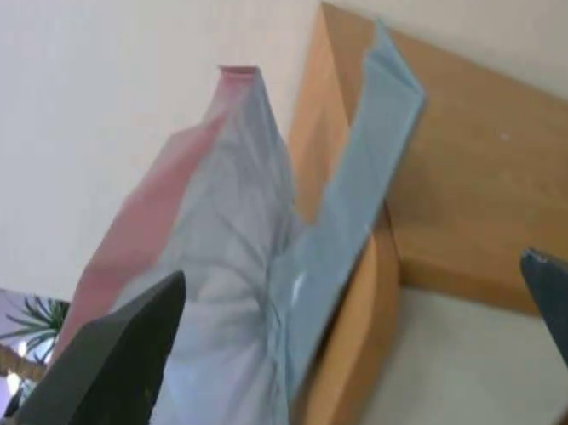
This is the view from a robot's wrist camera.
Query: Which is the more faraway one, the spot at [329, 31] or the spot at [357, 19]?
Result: I think the spot at [357, 19].
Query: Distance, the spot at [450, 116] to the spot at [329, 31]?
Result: approx 134 millimeters
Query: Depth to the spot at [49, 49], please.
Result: 494 millimeters or so.
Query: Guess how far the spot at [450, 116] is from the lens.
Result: I'd say 369 millimeters.
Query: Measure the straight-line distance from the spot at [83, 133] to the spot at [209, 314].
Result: Just about 369 millimeters.
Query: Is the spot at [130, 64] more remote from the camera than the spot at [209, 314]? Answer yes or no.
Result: Yes
